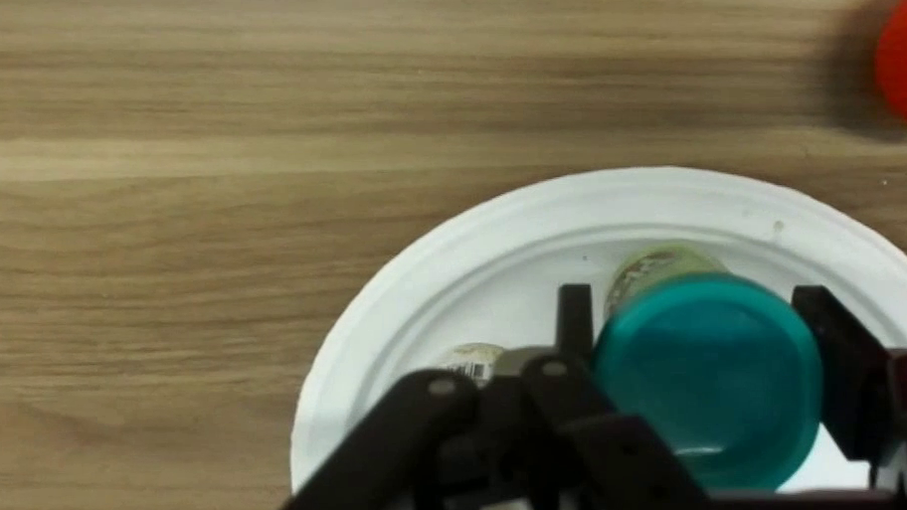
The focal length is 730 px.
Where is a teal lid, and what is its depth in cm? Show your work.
Position in the image: (706, 355)
Opposite edges: (637, 296), (808, 451)
Apparent size = sqrt((808 - 637)**2 + (451 - 296)**2) = 231 px
Real size ~ 4.8 cm
Distance = focal length * real size / apparent size = 730 * 4.8 / 231 = 15.2 cm
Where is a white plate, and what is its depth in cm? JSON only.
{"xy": [463, 290], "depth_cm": 21.4}
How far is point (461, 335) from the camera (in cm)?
23.0
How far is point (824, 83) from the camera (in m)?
0.20
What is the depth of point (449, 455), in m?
0.11
